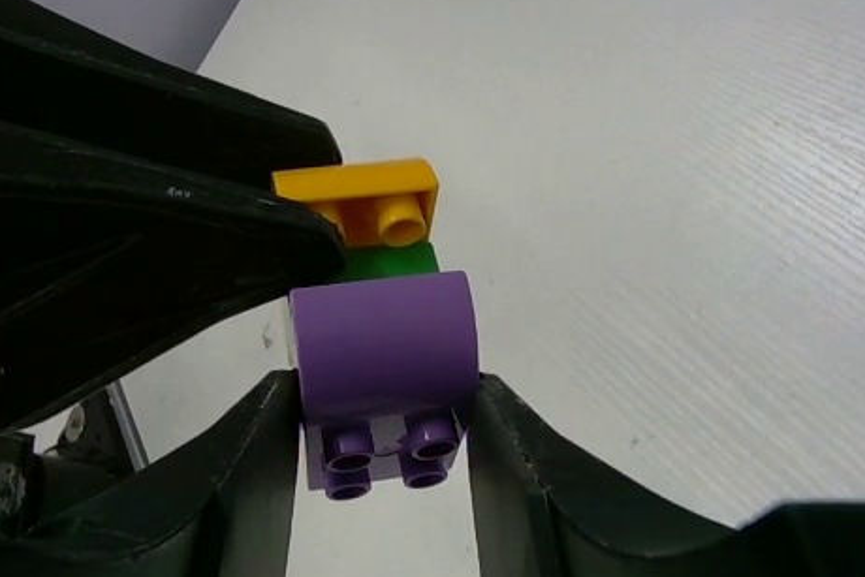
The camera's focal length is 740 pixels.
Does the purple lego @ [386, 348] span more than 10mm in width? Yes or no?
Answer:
yes
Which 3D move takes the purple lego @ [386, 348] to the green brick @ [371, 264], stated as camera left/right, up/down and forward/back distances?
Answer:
left: 3mm, up: 15mm, forward: 20mm
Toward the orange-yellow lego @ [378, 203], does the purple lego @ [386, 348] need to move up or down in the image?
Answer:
up
